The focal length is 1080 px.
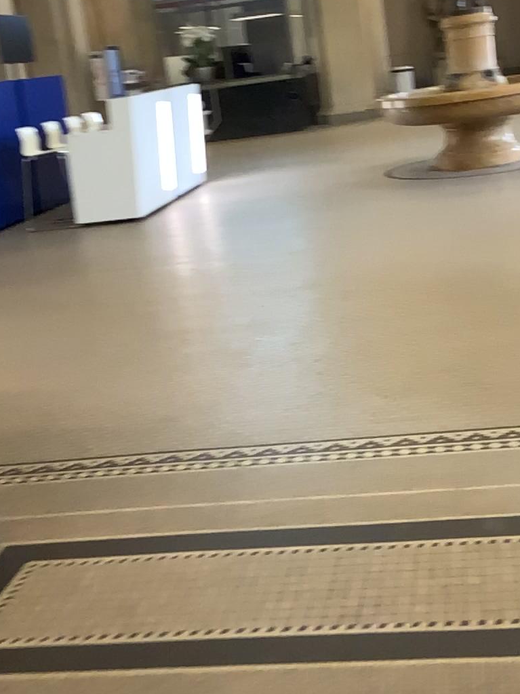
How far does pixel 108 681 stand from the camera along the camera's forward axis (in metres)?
2.61

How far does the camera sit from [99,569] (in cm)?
320

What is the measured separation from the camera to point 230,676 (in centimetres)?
255

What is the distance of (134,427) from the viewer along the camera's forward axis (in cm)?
440

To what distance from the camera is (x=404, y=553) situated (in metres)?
3.03

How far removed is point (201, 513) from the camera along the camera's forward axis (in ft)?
11.5

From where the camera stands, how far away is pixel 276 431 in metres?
4.15

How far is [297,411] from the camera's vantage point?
432 centimetres
